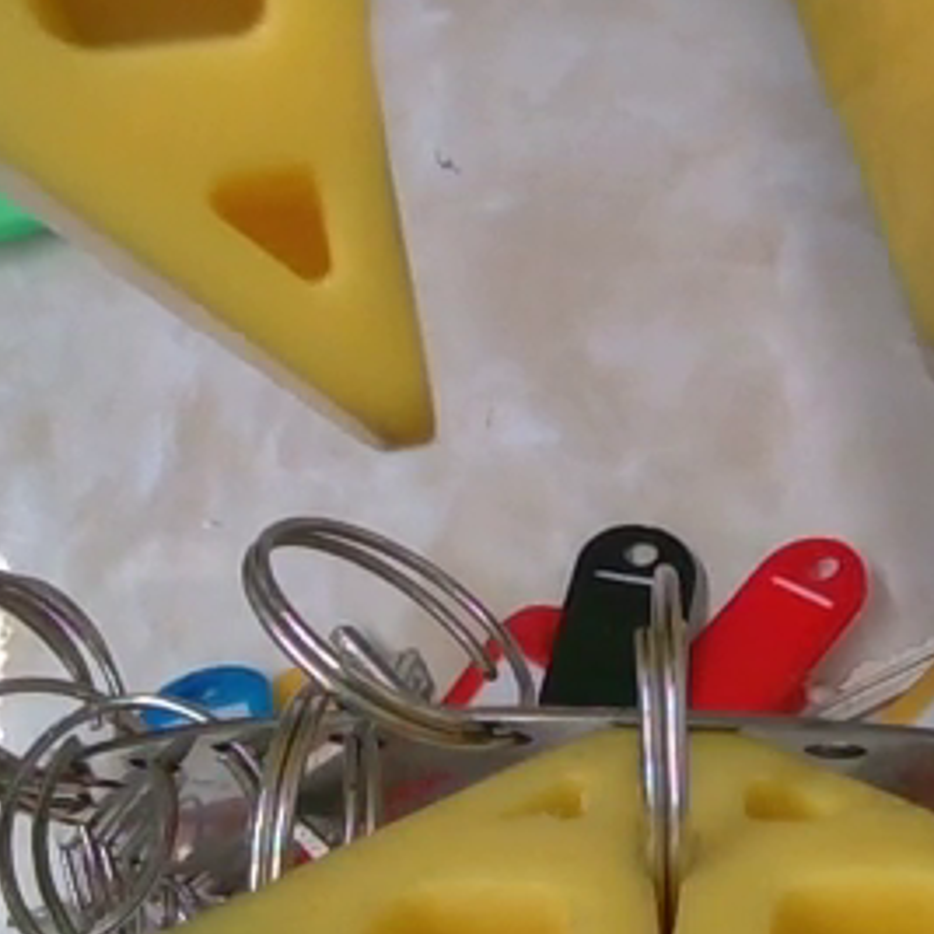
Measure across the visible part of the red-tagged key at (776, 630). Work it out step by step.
Real span ~ 1.7 cm
Edge pixels: (730, 602), (820, 657)
Span in the image = sqrt((820 - 730)**2 + (657 - 602)**2) = 105 px
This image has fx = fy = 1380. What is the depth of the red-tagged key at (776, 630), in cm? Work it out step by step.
Distance = focal length * real span / span in the image = 1380 * 1.7 / 105 = 22.3 cm
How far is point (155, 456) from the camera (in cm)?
26.2
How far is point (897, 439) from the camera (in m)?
0.269
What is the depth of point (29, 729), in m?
0.225
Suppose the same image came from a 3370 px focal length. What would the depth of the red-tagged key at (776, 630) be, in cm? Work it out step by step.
Distance = focal length * real span / span in the image = 3370 * 1.7 / 105 = 54.6 cm
